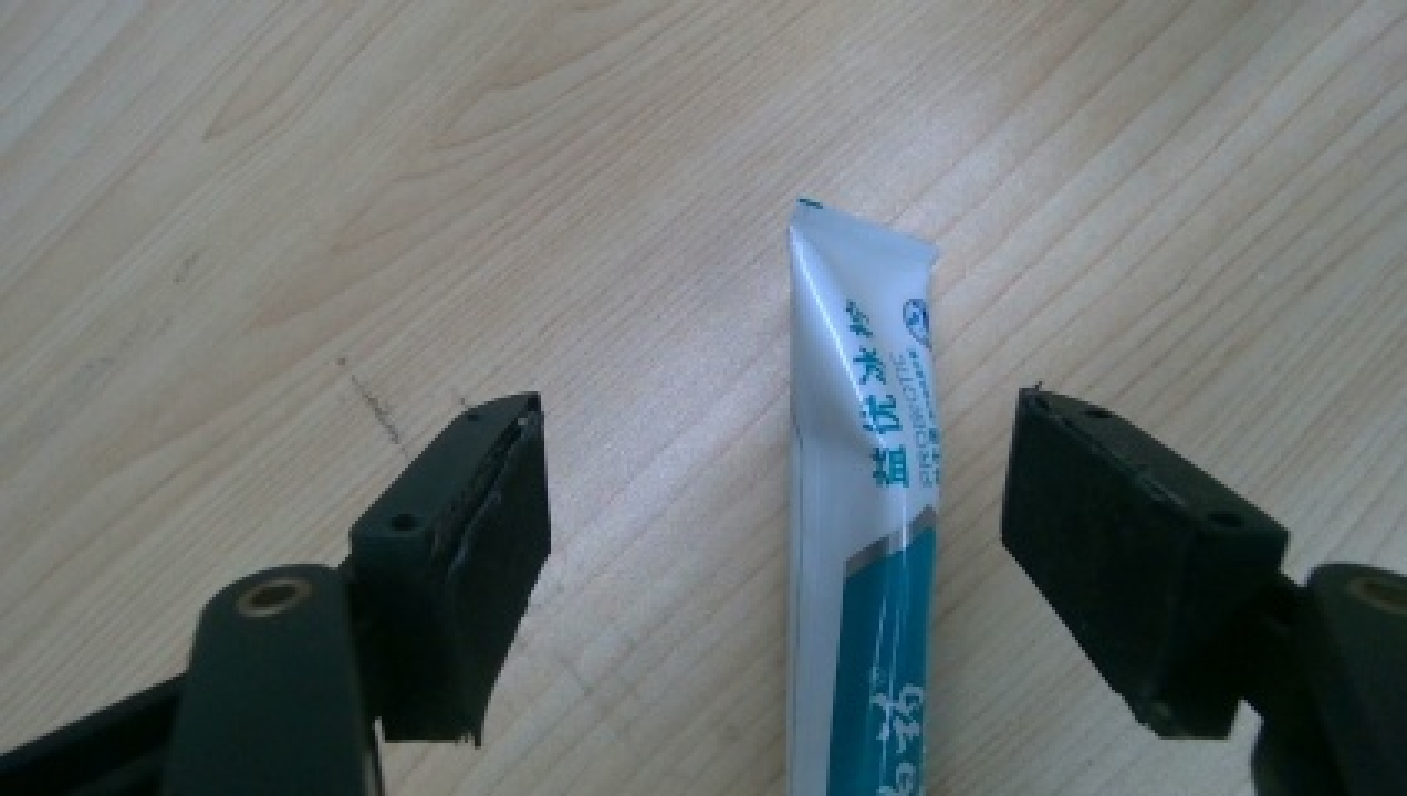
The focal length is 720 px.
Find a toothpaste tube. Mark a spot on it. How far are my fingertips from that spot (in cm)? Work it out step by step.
Where the fingertips would meet: at (765, 446), depth ≈ 11.4 cm
Toothpaste tube: at (867, 449), depth ≈ 14.1 cm
Ahead = object depth - fingertip depth = 14.1 - 11.4 = 2.7 cm
Right of the fingertips ≈ 2.2 cm
Down from the fingertips ≈ 0.2 cm
Total distance = √(ahead² + right² + down²) = √(2.7² + 2.2² + 0.2²) = 3.5 cm
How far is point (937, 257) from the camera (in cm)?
17.2
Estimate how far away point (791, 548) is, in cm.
16.0
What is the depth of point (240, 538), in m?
0.196
